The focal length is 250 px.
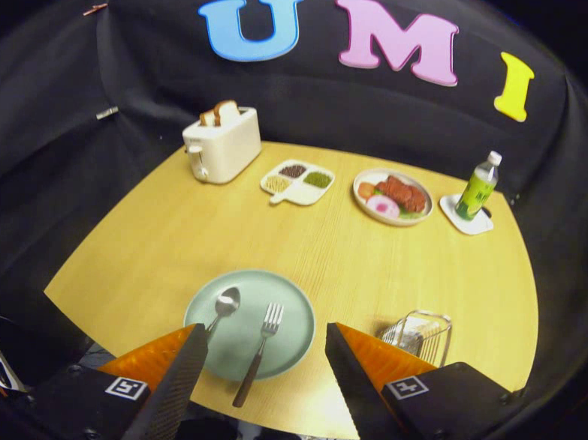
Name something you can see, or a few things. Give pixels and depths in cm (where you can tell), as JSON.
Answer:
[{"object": "white toaster", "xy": [221, 144], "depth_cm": 54.1}, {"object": "spoon", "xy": [226, 303], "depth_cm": 36.5}, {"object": "table", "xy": [160, 252], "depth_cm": 45.7}, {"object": "wire cutlery holder", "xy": [420, 333]}, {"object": "pale green plate", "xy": [289, 312], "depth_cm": 36.2}, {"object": "green bottle", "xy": [478, 187], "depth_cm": 42.6}]

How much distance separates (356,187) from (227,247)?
35.0 cm

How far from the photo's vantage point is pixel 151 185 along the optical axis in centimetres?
65.2

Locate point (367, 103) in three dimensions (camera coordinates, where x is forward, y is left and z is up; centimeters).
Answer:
(61.7, -21.9, 38.6)

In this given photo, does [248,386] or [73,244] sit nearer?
[248,386]

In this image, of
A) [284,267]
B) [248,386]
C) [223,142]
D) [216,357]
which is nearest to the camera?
[248,386]

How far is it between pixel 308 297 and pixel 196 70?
2.760 feet

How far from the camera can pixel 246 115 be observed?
0.609 meters

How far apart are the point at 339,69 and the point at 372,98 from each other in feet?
0.441

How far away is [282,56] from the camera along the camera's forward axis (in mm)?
553

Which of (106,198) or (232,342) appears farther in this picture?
(106,198)

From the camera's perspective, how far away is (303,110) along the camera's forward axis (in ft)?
2.267

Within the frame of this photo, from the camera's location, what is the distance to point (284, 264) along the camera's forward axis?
1.453ft

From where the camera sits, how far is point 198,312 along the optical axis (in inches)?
13.65

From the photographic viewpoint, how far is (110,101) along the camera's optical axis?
0.691 metres

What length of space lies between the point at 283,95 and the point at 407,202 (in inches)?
19.79

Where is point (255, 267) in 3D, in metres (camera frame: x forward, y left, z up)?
(0.436, 0.069, -0.100)

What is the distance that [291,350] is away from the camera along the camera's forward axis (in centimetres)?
31.1
